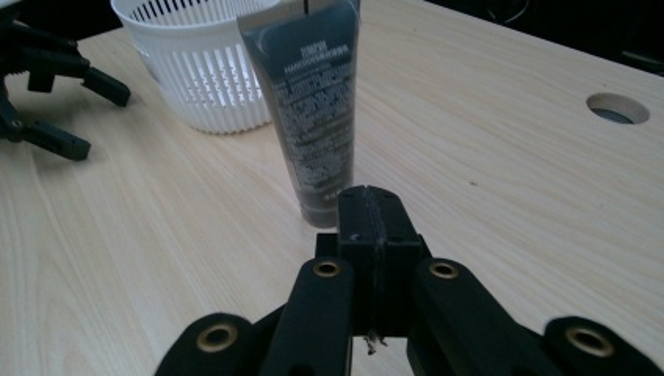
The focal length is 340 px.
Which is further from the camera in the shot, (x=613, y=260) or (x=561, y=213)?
(x=561, y=213)

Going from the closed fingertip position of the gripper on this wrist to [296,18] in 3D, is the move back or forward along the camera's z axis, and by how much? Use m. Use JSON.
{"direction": "forward", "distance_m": 0.030}

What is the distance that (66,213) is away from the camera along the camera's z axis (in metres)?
0.260

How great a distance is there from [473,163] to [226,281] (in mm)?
207

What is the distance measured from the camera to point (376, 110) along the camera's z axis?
1.076 ft

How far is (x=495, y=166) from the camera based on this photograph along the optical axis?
0.890 feet

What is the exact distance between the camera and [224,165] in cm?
28.7

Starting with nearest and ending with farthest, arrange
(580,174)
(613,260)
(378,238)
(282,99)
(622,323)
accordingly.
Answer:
(378,238) < (282,99) < (622,323) < (613,260) < (580,174)

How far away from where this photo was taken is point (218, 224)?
0.807 feet

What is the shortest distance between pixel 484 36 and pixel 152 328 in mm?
457

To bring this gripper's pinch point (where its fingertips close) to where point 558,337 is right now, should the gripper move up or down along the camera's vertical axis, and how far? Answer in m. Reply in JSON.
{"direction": "down", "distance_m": 0.017}

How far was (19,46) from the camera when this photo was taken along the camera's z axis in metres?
0.289

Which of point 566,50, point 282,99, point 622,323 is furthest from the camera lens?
point 566,50

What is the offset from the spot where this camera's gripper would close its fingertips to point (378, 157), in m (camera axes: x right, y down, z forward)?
(0.030, -0.032, 0.173)

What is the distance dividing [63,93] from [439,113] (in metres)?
0.409

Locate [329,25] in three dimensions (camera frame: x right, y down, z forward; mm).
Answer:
(-1, -71, 149)

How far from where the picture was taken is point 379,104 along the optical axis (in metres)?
0.335

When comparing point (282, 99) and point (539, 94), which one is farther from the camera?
point (539, 94)

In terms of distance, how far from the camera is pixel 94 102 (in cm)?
36.4

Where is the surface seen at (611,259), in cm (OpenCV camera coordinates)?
(17.7, 4.5, 21.4)

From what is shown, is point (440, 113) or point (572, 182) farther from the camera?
point (440, 113)

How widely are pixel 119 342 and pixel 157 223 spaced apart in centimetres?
8.4

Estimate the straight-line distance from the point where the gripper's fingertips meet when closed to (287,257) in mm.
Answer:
126

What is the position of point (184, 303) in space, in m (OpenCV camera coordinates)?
(-0.090, 0.071, 0.208)

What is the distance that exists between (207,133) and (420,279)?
29.1cm

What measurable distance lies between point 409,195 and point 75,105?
1.181ft

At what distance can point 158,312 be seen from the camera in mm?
205
